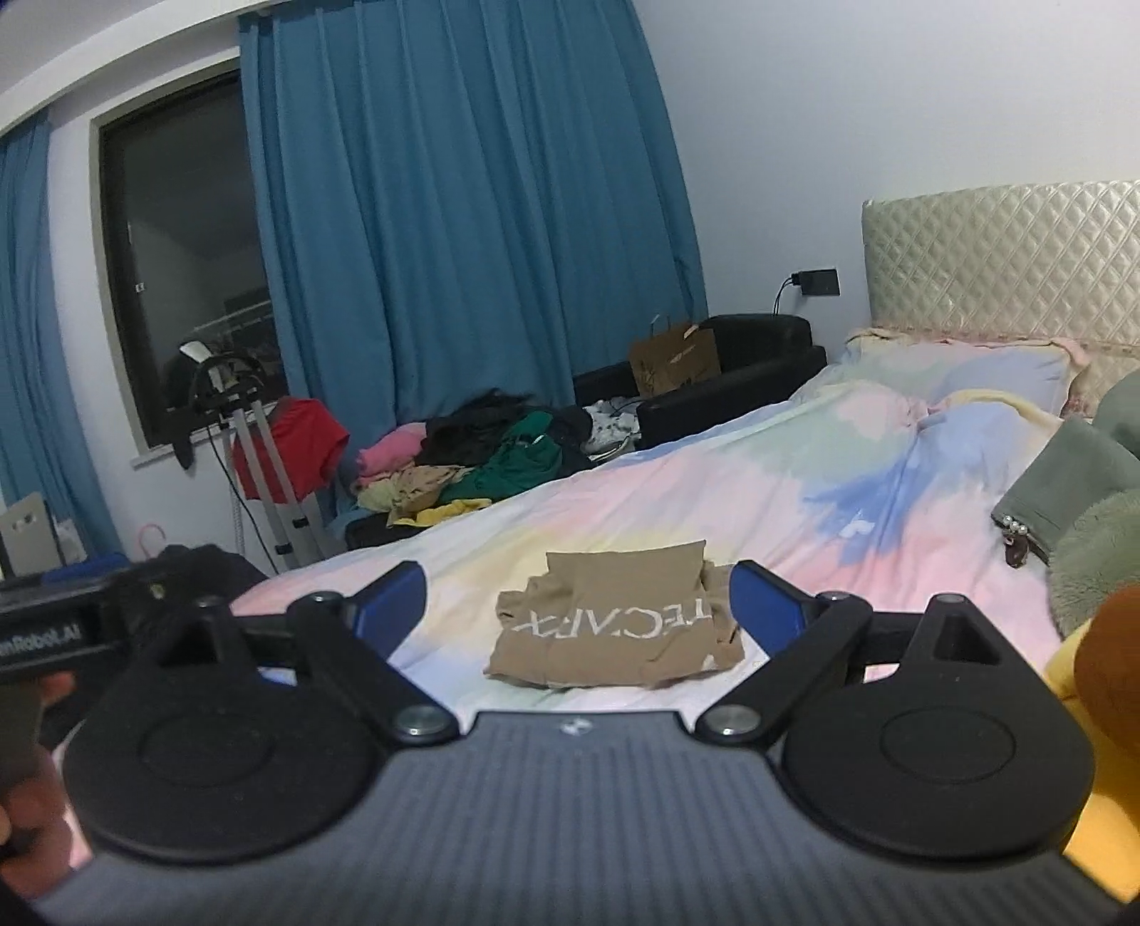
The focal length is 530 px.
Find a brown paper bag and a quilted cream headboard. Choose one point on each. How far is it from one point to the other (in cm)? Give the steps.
Brown paper bag: pixel (675, 360), depth ~ 174.5 cm
Quilted cream headboard: pixel (998, 257), depth ~ 74.8 cm
Offset in the image plane ~ 50.3 cm
Depth offset = 174.5 - 74.8 = 99.7 cm
Total distance = sqrt(offset in the image plane**2 + depth offset**2) = sqrt(50.3**2 + 99.7**2) = 111.7 cm
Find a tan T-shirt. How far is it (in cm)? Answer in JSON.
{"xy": [618, 622], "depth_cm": 49.2}
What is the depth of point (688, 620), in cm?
47.1
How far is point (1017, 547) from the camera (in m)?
0.37
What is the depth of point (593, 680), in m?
0.46
